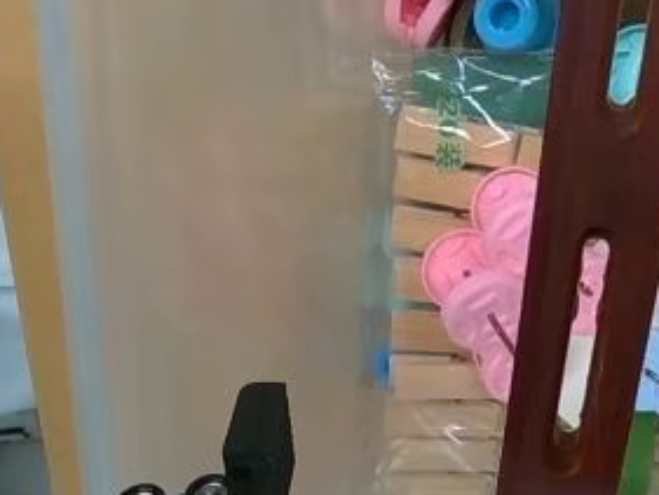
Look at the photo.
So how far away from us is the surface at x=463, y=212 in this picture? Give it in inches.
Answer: 10.4 inches
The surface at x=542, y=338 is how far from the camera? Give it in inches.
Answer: 4.9 inches
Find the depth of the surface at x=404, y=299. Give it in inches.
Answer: 10.8 inches
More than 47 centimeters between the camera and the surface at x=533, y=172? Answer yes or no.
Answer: no
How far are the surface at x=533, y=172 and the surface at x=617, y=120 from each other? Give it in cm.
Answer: 14.0 centimeters
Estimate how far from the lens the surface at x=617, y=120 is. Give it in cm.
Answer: 11.3 centimeters
